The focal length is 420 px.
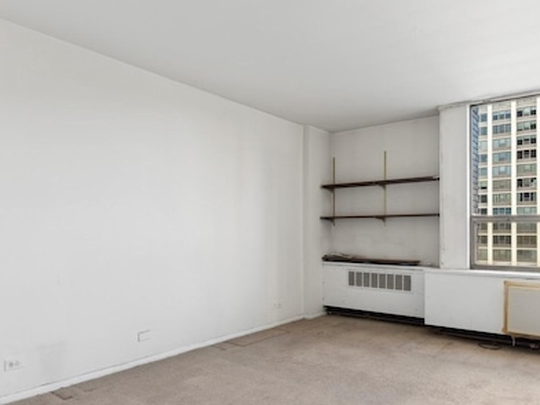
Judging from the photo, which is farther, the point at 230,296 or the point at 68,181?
the point at 230,296

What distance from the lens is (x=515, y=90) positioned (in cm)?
458

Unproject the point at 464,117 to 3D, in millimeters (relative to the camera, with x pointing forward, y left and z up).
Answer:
(5026, -2321, 995)

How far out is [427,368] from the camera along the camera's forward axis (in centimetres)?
369

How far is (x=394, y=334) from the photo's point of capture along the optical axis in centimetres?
496

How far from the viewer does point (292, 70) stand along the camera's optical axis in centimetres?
411

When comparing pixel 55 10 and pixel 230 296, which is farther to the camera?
pixel 230 296

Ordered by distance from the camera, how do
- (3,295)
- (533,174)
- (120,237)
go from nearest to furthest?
(3,295) → (120,237) → (533,174)

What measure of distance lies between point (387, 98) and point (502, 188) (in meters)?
1.72

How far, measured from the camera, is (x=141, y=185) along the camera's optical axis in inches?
158

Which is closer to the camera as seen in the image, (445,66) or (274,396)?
(274,396)

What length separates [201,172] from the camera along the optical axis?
182 inches

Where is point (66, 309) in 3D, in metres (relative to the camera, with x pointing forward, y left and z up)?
(3.40, 1.63, -0.87)

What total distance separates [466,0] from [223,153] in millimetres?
2855

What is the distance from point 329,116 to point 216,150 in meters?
1.73

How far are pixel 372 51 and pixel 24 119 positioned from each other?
2804 millimetres

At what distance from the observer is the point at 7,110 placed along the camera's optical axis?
3.20 metres

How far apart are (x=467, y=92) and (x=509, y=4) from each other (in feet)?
6.20

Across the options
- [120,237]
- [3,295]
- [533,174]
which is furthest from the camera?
[533,174]

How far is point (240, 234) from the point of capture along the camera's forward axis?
16.5ft

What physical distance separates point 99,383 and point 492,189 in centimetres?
467

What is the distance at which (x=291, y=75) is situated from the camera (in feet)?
13.8

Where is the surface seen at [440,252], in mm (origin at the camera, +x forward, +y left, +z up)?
(5209, -2150, -641)
